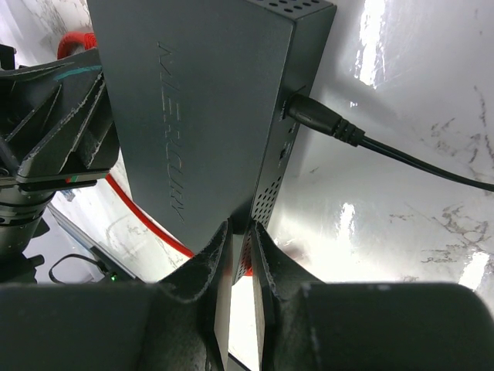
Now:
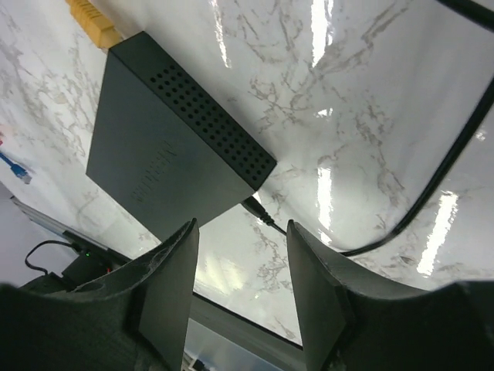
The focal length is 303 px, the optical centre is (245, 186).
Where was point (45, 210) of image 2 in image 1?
[77, 222]
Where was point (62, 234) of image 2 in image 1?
[89, 249]
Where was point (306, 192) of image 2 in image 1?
hidden
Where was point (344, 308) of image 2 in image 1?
on the gripper
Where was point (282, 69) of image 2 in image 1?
out of view
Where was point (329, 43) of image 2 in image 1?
out of view
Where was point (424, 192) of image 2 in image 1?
out of view
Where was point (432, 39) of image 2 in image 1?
out of view
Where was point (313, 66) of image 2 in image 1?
out of view
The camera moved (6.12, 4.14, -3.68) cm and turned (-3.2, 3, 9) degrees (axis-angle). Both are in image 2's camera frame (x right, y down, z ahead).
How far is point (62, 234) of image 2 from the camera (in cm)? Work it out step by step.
Same point in image 1: (89, 249)
Lens distortion: small
With the camera's turn undone = (89, 249) rotated by (3.2, -3, -9) degrees = (81, 258)
Disparity in y = 258 - 234 = 24 px
Pixels from centre = 258 - 186 = 72 px
Depth = (focal length * move down - pixels from centre * move ahead) / disparity = (303 * 4.14 - 72 * (-3.68)) / 24 = (1254.42 - (-264.96)) / 24 = 1519.38 / 24 = 63.3 cm
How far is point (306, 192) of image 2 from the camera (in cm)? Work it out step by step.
Same point in image 1: hidden, so can't triangulate
Estimated depth ~ 17.5 cm
